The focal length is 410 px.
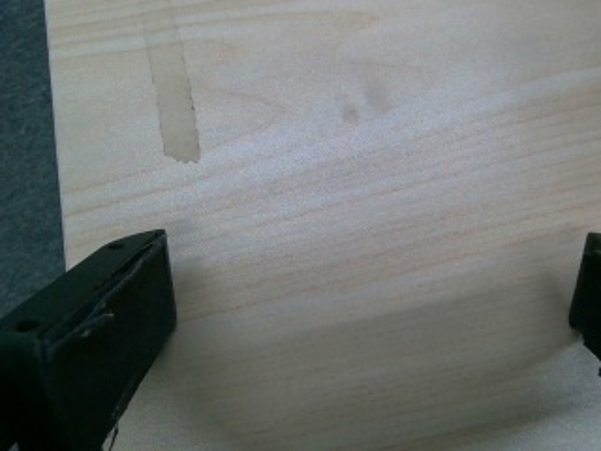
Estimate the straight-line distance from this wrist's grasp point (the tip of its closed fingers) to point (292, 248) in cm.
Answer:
2.4

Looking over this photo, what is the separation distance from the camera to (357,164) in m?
0.104

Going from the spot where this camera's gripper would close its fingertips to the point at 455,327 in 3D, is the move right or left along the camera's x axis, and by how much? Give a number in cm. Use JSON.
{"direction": "right", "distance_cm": 1.7}

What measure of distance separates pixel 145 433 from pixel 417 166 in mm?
91

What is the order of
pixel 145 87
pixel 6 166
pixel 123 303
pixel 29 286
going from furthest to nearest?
1. pixel 6 166
2. pixel 29 286
3. pixel 145 87
4. pixel 123 303

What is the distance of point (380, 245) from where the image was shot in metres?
0.100

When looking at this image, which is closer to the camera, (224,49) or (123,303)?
(123,303)

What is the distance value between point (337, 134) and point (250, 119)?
23 millimetres

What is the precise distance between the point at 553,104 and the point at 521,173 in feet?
0.072

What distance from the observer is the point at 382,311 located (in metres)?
0.096

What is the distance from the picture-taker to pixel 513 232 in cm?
9.7

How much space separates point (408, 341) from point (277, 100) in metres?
0.070

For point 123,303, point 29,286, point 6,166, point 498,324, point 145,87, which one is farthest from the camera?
point 6,166

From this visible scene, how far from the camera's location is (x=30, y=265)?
0.795 m

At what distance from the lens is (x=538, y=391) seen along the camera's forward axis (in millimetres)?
89

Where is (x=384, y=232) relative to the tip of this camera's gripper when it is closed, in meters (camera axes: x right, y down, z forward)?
(0.001, -0.006, -0.012)

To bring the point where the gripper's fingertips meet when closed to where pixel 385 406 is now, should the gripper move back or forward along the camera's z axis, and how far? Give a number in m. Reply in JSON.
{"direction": "back", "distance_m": 0.020}

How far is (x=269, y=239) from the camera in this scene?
0.102 meters

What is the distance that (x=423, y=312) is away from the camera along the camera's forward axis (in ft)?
0.313

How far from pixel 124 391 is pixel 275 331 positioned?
0.035m

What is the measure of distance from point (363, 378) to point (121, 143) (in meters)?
0.086

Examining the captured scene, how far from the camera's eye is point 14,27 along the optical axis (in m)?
0.909

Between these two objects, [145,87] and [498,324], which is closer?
[498,324]

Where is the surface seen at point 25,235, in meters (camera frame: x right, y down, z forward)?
(-0.513, 0.019, 0.807)

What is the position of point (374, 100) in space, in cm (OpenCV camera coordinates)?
(2.0, -3.3, 10.7)

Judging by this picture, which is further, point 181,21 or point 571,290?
point 181,21

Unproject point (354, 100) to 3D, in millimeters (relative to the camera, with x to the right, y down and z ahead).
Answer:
(14, -33, 108)
